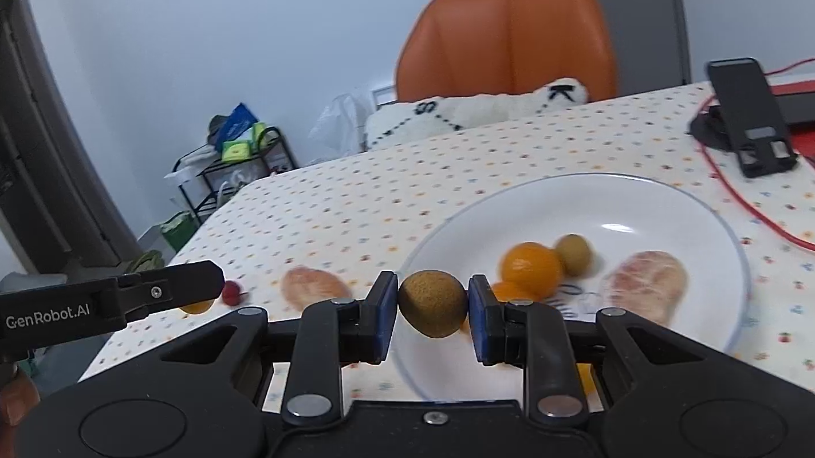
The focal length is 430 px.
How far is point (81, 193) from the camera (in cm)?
211.2
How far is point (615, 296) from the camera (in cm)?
21.3
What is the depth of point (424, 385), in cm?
19.5
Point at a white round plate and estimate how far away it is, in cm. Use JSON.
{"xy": [704, 215], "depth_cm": 22.6}
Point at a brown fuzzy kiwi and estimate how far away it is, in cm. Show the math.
Pixel: (432, 304)
Opposite edges: (432, 270), (432, 338)
Size in the image = 338 - 270 = 68 px
Actual size ≈ 2.1 cm
Depth = focal length * actual size / size in the image = 430 * 2.1 / 68 = 13.3 cm
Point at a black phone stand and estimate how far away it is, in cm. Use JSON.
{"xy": [753, 118], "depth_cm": 30.0}
